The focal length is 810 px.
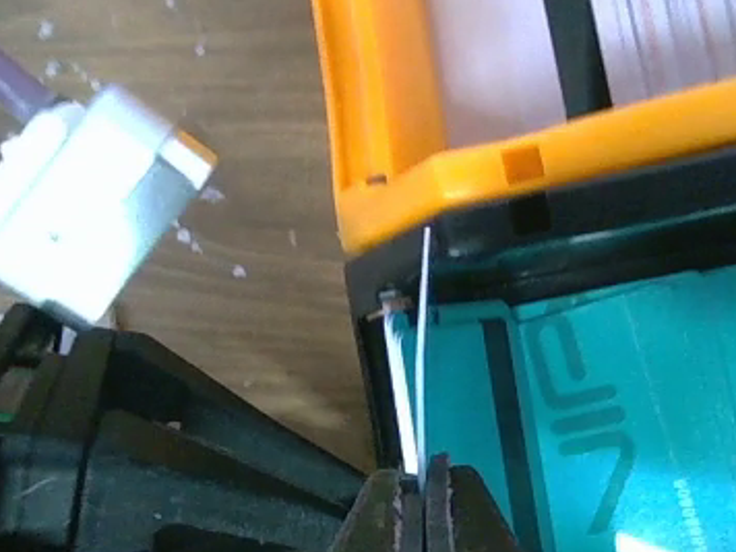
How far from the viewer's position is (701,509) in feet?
0.613

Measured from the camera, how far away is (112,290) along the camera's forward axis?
0.151m

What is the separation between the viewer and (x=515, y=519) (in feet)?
0.624

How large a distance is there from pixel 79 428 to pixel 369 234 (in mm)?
71

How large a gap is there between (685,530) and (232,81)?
0.599 feet

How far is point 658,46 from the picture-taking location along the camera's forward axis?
0.626ft

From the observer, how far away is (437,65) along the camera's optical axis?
0.724ft

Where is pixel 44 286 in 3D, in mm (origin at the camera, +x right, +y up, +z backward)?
(-58, -2, -148)

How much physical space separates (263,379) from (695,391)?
0.408ft

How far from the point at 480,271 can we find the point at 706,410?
0.069 m

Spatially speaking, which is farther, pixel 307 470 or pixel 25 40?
pixel 25 40

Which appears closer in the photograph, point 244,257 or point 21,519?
point 21,519

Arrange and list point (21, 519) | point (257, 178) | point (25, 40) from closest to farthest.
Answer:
point (21, 519)
point (257, 178)
point (25, 40)

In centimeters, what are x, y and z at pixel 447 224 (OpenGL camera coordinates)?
(1.5, 0.9, -14.6)

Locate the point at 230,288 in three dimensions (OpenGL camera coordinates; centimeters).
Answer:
(-4.2, -0.4, -25.4)

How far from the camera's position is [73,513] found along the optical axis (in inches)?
6.11

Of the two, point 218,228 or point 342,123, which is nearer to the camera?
point 342,123

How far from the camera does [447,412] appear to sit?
7.17 inches

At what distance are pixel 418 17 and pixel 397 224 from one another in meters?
0.078

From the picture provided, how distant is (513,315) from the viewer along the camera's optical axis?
0.663 ft

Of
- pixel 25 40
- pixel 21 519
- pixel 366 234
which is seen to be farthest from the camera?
pixel 25 40

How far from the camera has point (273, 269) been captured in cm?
24.9

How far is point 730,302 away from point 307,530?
10.9 cm
